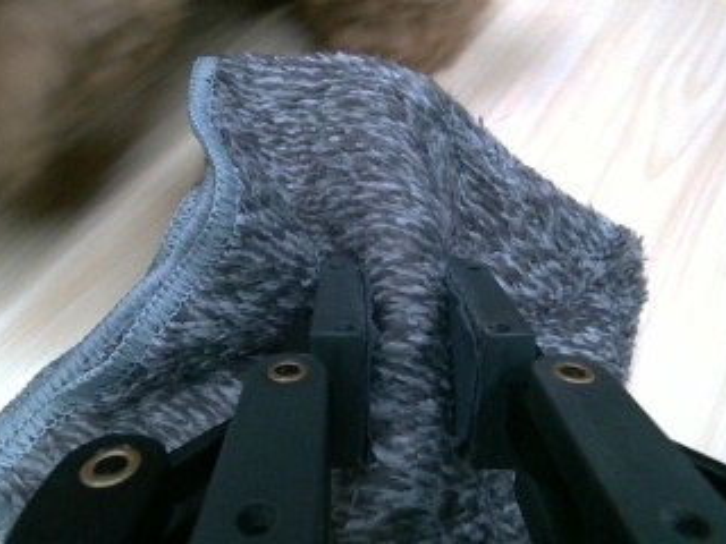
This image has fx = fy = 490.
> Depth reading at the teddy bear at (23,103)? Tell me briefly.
The camera sees the teddy bear at (23,103) at a depth of 6.3 in.
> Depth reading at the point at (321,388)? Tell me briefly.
The camera sees the point at (321,388) at a depth of 2.7 in.
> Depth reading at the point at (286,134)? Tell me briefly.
The camera sees the point at (286,134) at a depth of 5.1 in.
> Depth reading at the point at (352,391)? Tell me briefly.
The camera sees the point at (352,391) at a depth of 3.1 in.
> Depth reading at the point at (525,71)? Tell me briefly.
The camera sees the point at (525,71) at a depth of 7.5 in.
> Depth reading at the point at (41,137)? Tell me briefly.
The camera sees the point at (41,137) at a depth of 6.1 in.
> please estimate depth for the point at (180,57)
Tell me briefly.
The point at (180,57) lies at roughly 7.0 in from the camera.
